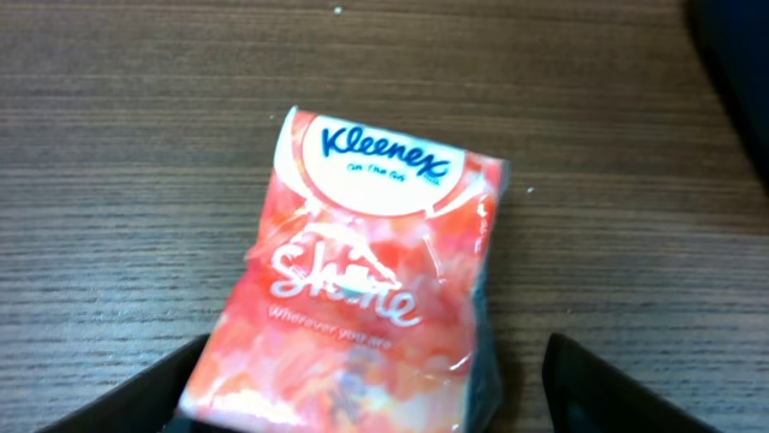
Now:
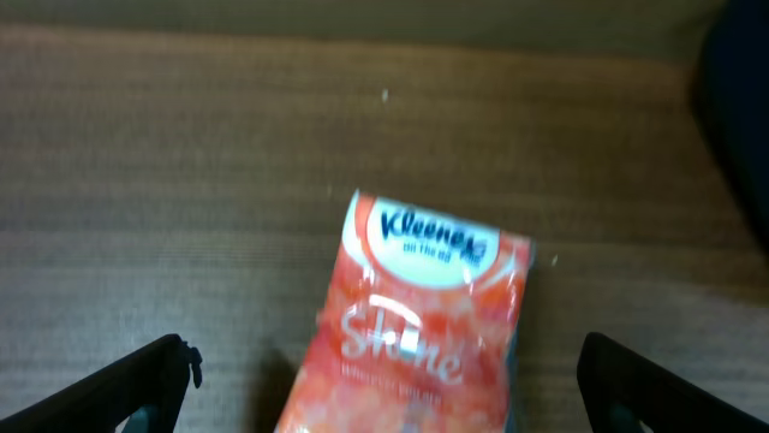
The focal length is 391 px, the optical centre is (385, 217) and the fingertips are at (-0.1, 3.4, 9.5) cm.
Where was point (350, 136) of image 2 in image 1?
[295, 55]
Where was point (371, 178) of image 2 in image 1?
[320, 102]
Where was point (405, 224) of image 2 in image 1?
[350, 140]
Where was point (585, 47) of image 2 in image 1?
out of view
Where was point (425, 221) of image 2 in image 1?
[375, 137]
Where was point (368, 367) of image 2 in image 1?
[304, 308]
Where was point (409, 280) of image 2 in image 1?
[353, 206]
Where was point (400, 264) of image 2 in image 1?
[344, 186]
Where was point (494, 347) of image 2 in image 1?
[458, 281]
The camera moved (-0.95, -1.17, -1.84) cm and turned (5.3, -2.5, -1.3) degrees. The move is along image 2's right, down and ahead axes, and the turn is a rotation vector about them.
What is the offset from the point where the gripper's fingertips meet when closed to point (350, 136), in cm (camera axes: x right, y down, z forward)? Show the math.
Same point in image 1: (295, 55)
Lens distortion: small
Corrected for the turn = (295, 55) rotated by (-5.3, 2.5, 1.3) degrees = (319, 95)
Shift in y = 95 - 136 = -41 px
Pixels from centre = 95 - 217 = -122 px
Depth = (focal length × move down - pixels from centre × move ahead) / shift = (391 × (-1.17) - (-122) × (-1.84)) / (-41) = (-457.47 - 224.48) / (-41) = -681.95 / (-41) = 16.6 cm
Right of the camera = (x - centre x) × depth / focal length = (350 - 385) × 16.6 / 391 = -1.5 cm
Down from the camera = (y - centre y) × depth / focal length = (136 - 217) × 16.6 / 391 = -3.4 cm
From the fingertips = (right, down, depth) - fingertips = (-1.5, -3.4, 16.6) - (-0.1, 3.4, 9.5) = (-1.4, -6.8, 7.1) cm
Between the fingers? no
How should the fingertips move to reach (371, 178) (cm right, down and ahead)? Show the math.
Same point in image 1: (320, 102)
Lens distortion: small
Corrected for the turn = (320, 102) rotated by (-5.3, 2.5, 1.3) degrees = (341, 140)
Shift in y = 140 - 178 = -38 px
Pixels from centre = 140 - 217 = -77 px
Depth = (focal length × move down - pixels from centre × move ahead) / shift = (391 × (-1.17) - (-77) × (-1.84)) / (-38) = (-457.47 - 141.68) / (-38) = -599.15 / (-38) = 15.8 cm
Right of the camera = (x - centre x) × depth / focal length = (371 - 385) × 15.8 / 391 = -0.6 cm
Down from the camera = (y - centre y) × depth / focal length = (178 - 217) × 15.8 / 391 = -1.6 cm
From the fingertips = (right, down, depth) - fingertips = (-0.6, -1.6, 15.8) - (-0.1, 3.4, 9.5) = (-0.5, -5.0, 6.3) cm
Between the fingers? no
